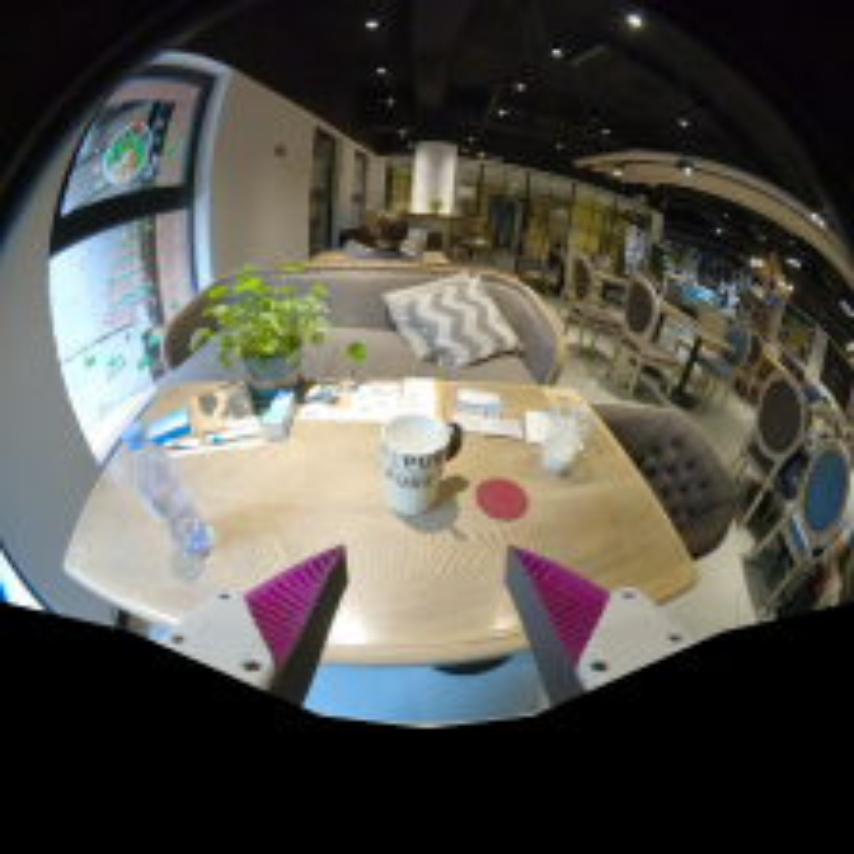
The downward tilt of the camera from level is 38°.
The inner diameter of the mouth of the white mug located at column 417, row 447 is 0.083m.
